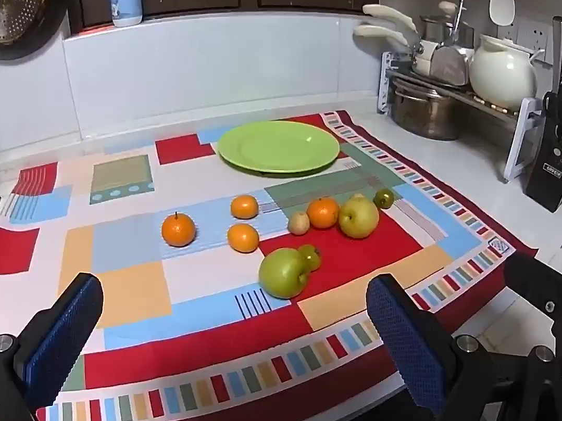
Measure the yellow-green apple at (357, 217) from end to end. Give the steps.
Real size ≈ 5.3 cm
Edge pixels: (342, 233), (374, 201)
Apparent size = sqrt((374 - 342)^2 + (233 - 201)^2) = 45 px
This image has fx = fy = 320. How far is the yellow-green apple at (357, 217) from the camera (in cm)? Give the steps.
Distance from the camera = focal length * real size / apparent size = 320 * 5.3 / 45 = 37.7 cm
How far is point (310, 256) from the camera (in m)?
0.322
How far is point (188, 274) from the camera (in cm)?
33.8
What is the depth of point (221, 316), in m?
0.288
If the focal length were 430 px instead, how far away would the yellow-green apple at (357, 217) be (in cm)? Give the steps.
Distance from the camera = focal length * real size / apparent size = 430 * 5.3 / 45 = 50.6 cm
